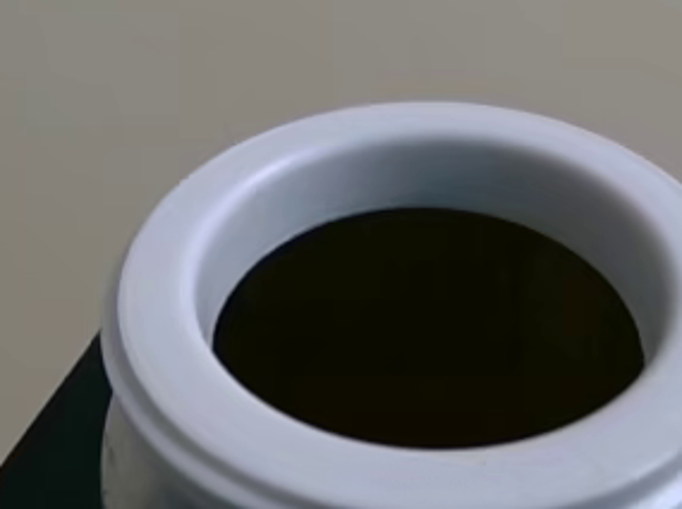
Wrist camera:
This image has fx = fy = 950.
Q1. Let me know the depth of pixel [84, 412]. Measure in centimeters. Return JSON.
A1. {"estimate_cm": 9.2}

Q2. What's the z-distance of pixel [309, 342] from the camera (centimeters)? Return JSON.
A2. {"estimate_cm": 9.9}

Q3. Give me the range from the camera to pixel [348, 280]. Measure in centimeters. Return JSON.
A3. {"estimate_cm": 9.8}

Q4. In the actual world, pixel [601, 180] is how far from pixel [470, 474] (centimeters)? Return JSON.
A4. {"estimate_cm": 3.4}

Q5. Check whether the distance from the camera to pixel [601, 180] exceeds 6 cm. Return JSON.
A5. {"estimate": true}

